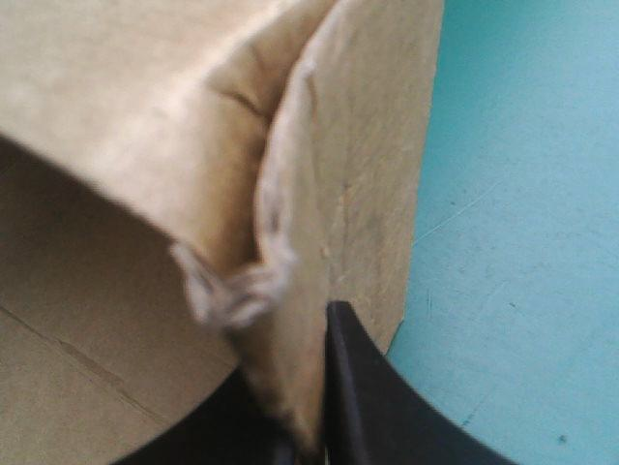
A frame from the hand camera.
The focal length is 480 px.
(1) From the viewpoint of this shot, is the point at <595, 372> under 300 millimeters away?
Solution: yes
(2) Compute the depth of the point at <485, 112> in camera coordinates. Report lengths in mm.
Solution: 273 millimeters
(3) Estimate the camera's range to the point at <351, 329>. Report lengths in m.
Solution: 0.10 meters
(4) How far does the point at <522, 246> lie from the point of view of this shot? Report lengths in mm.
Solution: 235 millimeters
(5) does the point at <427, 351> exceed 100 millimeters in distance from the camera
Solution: yes
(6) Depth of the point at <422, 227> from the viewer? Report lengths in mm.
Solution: 249 millimeters
